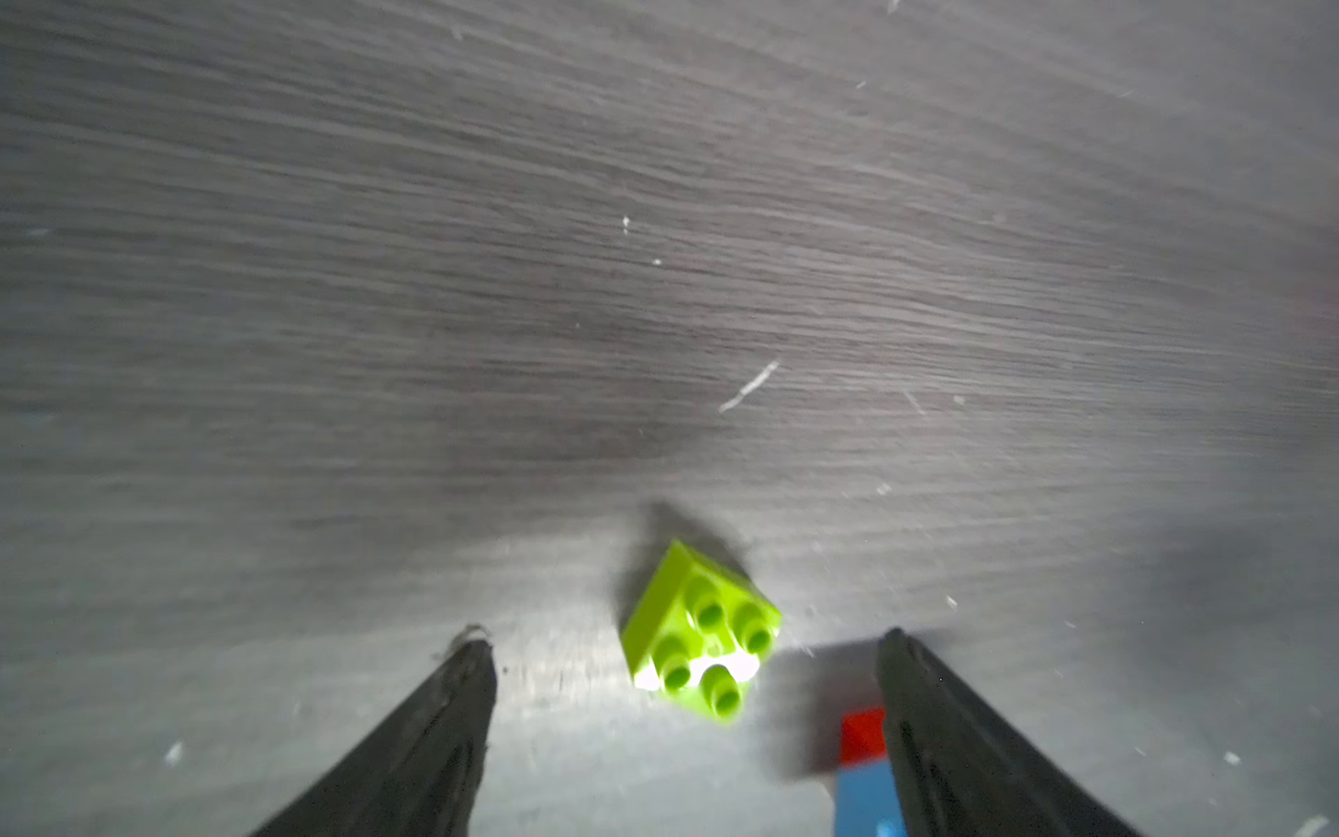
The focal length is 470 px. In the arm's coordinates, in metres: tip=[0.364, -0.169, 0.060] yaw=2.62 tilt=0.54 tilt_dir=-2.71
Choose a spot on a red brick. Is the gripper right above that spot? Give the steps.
Red brick: pixel (861, 735)
Where the gripper would land: (644, 605)
Error right in the image ≈ 0.076 m
Error up in the image ≈ -0.056 m
Image right, in the arm's axes = (cos(yaw), sin(yaw)) = (cos(2.62), sin(2.62)) = (-0.867, 0.498)
Image up, in the arm's axes = (-sin(yaw), cos(yaw)) = (-0.498, -0.867)
Move = error right × image right + error up × image up = 0.076 × (-0.867, 0.498) + (-0.056) × (-0.498, -0.867) = (-0.038, 0.086) m
New position = tip + move = (0.364, -0.169) + (-0.038, 0.086) = (0.326, -0.083) m
Length of the move = √((-0.038)² + 0.086²) = 0.094 m
Lined up (within 0.02 m)? 0.094 ≥ 0.02, so no
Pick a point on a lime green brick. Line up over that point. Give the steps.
Lime green brick: pixel (699, 632)
Where the gripper would land: (644, 605)
Error right in the image ≈ 0.012 m
Error up in the image ≈ -0.005 m
Image right, in the arm's axes = (cos(yaw), sin(yaw)) = (cos(2.62), sin(2.62)) = (-0.867, 0.498)
Image up, in the arm's axes = (-sin(yaw), cos(yaw)) = (-0.498, -0.867)
Move = error right × image right + error up × image up = 0.012 × (-0.867, 0.498) + (-0.005) × (-0.498, -0.867) = (-0.008, 0.010) m
New position = tip + move = (0.364, -0.169) + (-0.008, 0.010) = (0.356, -0.159) m
Length of the move = √((-0.008)² + 0.010²) = 0.013 m
Lined up before moving (within 0.02 m)? 0.013 < 0.02, so yes
